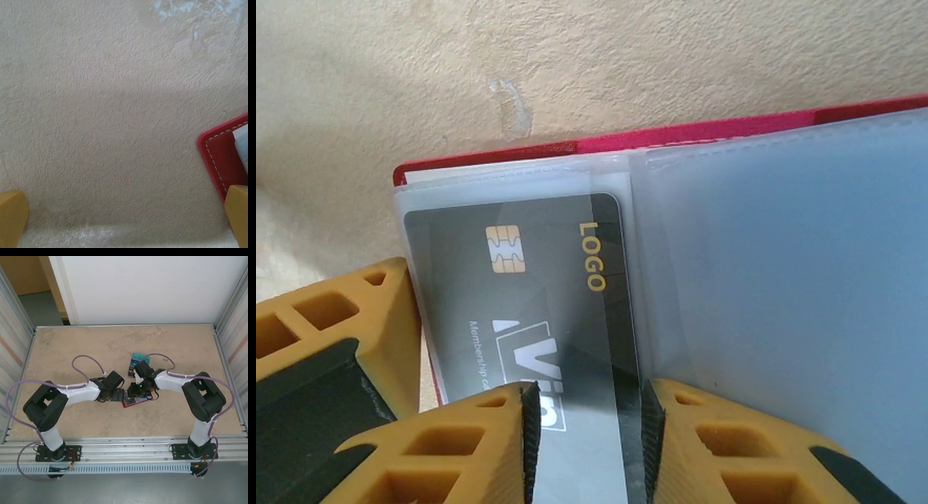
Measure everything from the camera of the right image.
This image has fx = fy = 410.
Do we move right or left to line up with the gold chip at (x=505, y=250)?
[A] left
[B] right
A
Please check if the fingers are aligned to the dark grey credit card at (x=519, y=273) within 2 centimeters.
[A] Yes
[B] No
B
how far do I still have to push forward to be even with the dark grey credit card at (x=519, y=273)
1.0 centimeters
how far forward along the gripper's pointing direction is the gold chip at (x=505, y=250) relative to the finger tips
1.2 centimeters
